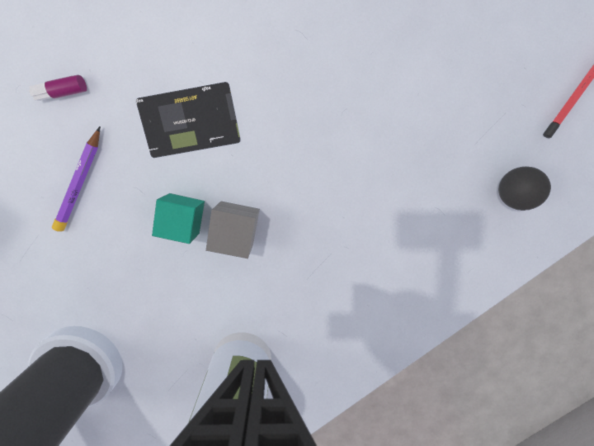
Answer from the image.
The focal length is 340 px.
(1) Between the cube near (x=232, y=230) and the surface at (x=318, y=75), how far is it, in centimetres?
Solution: 15.6
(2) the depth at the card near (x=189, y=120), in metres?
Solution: 0.315
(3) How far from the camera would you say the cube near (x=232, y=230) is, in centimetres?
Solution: 30.2
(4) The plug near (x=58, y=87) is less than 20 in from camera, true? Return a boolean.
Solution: true
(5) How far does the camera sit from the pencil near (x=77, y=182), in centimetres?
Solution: 31.9
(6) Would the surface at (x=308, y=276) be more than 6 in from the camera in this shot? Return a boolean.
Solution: true
